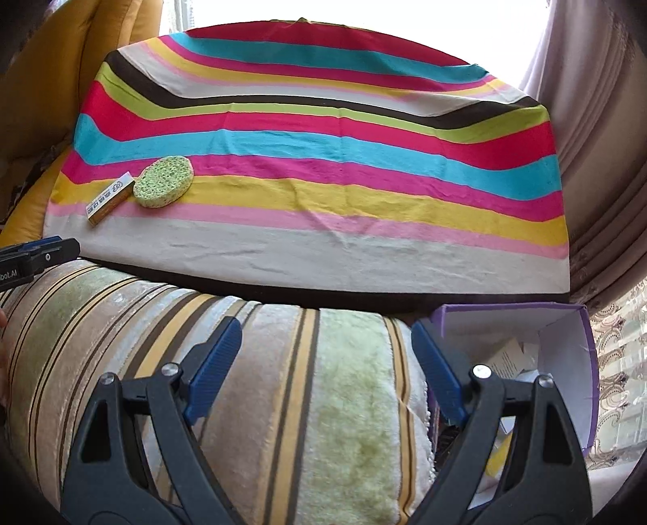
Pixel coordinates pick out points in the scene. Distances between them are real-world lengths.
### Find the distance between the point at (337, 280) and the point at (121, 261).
22.0 cm

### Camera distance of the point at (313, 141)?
31.6 cm

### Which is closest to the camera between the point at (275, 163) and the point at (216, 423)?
The point at (216, 423)

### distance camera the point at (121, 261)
19.0 cm

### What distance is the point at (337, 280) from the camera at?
20.9 cm

